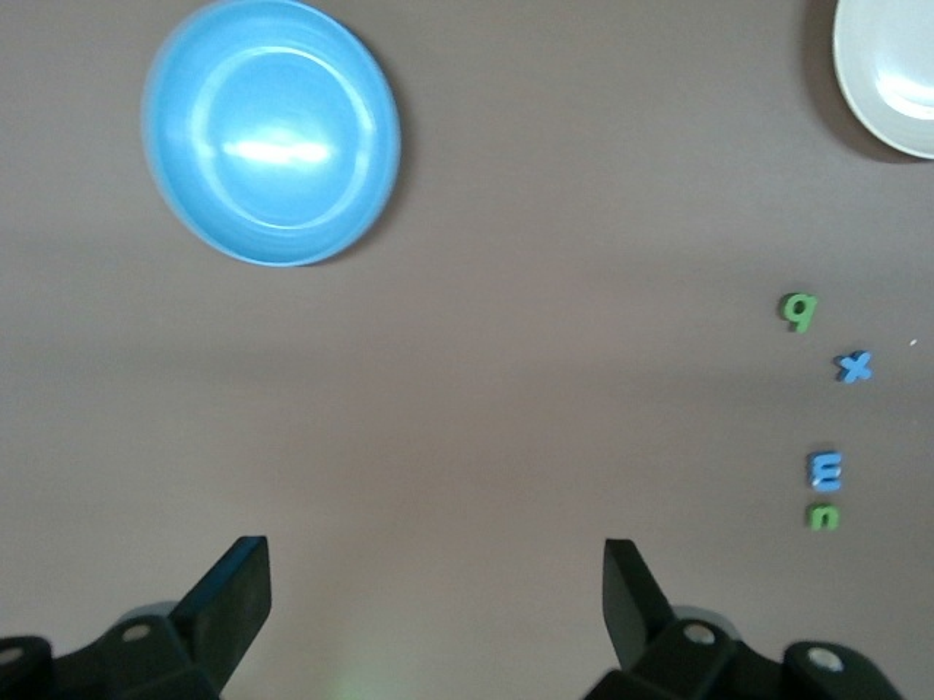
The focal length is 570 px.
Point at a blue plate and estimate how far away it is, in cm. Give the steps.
Location: (270, 120)
Edge pixels: (143, 133), (399, 133)
Apparent span = 399 − 143 = 256 px
Real span ≈ 20.4 cm
Depth = focal length × real span / apparent span = 570 × 20.4 / 256 = 45.4 cm
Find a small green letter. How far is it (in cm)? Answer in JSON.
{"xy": [799, 305], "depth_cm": 48.2}
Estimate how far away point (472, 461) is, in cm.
53.1
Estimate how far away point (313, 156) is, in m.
0.458
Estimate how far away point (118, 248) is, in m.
0.492
